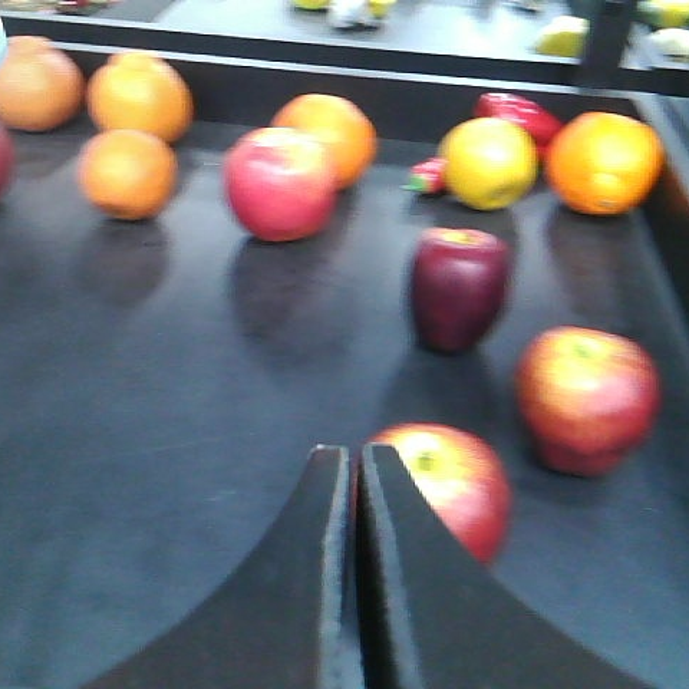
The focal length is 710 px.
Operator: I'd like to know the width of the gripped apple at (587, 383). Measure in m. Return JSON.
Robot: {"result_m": 0.075}
